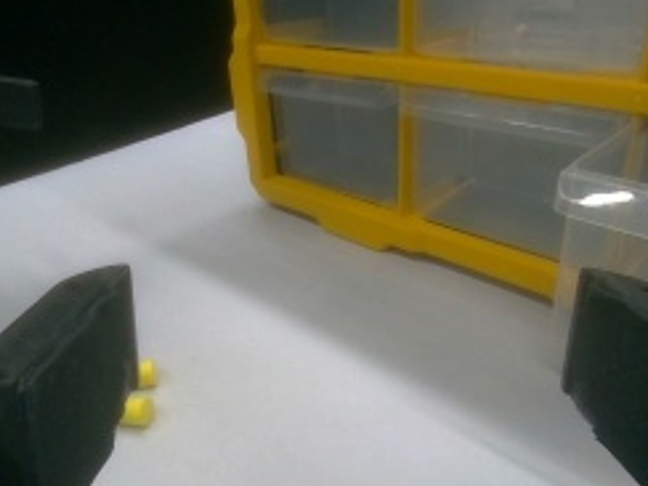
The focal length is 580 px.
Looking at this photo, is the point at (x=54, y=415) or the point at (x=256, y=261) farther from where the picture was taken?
The point at (x=256, y=261), I'd say.

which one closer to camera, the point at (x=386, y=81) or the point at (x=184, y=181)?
The closer one is the point at (x=386, y=81).

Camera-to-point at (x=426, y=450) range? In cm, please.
23.1 cm, roughly.

